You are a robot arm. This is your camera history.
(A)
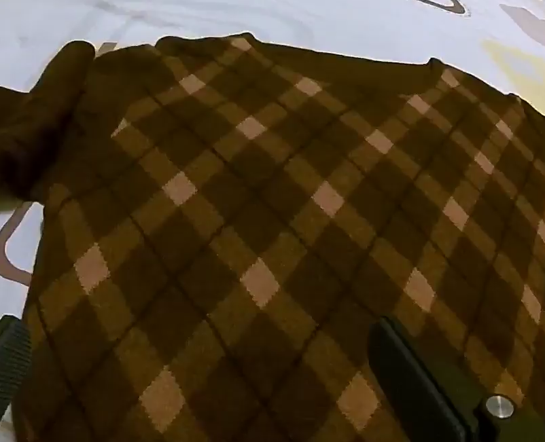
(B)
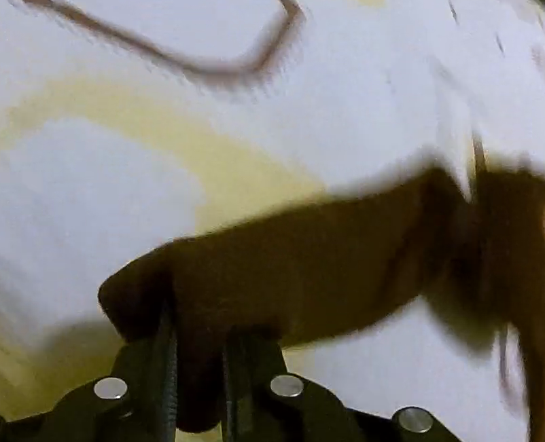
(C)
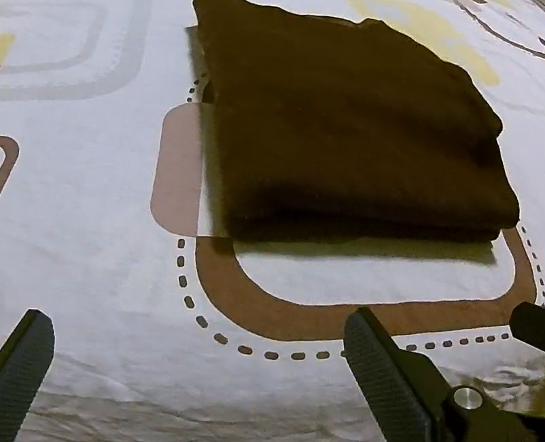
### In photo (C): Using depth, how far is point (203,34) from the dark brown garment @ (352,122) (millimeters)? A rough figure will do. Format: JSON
{"value_mm": 138}

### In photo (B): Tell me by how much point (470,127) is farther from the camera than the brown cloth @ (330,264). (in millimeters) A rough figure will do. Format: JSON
{"value_mm": 184}

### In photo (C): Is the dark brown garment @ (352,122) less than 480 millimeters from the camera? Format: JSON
{"value": true}

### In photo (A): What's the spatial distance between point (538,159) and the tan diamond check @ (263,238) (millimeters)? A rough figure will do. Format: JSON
{"value_mm": 276}

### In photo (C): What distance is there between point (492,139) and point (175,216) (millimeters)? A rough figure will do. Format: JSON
{"value_mm": 213}

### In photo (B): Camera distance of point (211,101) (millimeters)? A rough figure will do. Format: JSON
{"value_mm": 263}

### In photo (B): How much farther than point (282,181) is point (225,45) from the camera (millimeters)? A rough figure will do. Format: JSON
{"value_mm": 59}

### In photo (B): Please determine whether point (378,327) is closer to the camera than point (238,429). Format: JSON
{"value": false}

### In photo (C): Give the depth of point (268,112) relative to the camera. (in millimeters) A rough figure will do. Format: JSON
{"value_mm": 227}

